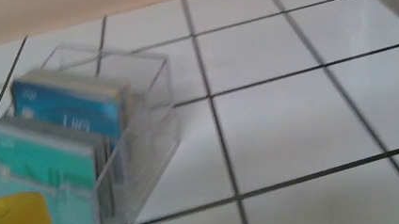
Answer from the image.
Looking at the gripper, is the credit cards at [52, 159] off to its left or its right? left
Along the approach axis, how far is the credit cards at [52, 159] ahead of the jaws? roughly 0.103 m
